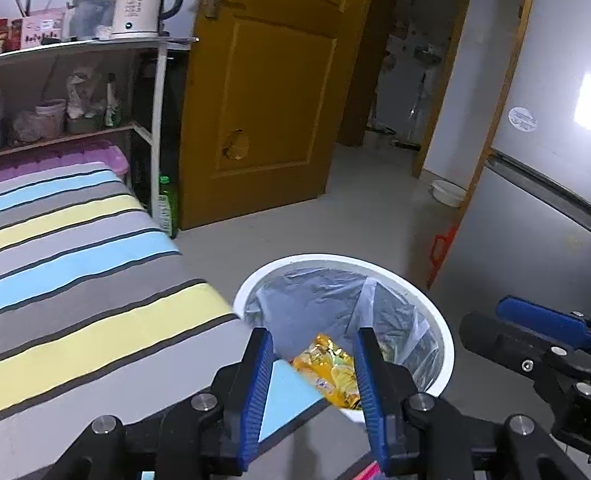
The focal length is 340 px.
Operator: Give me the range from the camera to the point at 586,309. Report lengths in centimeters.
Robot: 46.6 cm or so.
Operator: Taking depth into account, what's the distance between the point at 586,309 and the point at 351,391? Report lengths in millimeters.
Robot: roughly 505 mm
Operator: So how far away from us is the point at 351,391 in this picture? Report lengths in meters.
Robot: About 0.393 m.
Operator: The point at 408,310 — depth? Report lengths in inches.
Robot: Estimated at 16.5 in.
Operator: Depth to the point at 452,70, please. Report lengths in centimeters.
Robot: I'd say 211.3 cm.
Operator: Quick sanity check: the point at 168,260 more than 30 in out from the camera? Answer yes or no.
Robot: no
